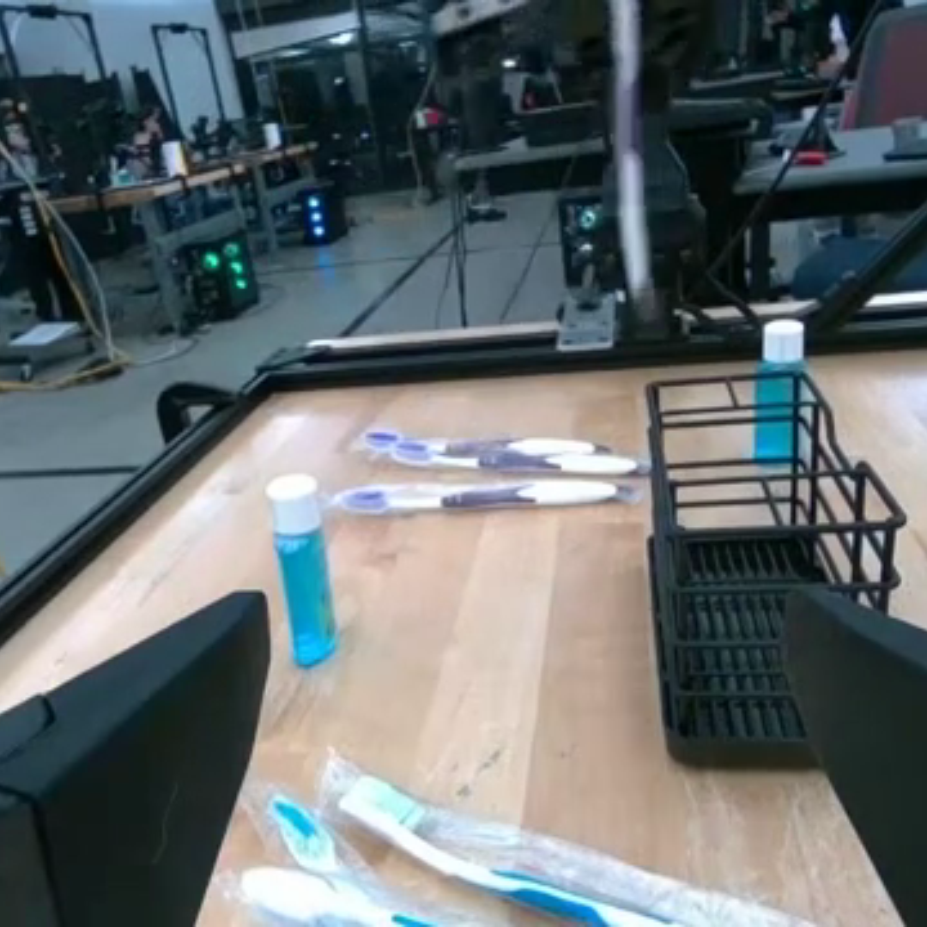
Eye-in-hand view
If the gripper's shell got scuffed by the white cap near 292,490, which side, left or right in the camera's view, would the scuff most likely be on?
left
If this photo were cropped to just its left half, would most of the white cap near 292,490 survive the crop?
yes
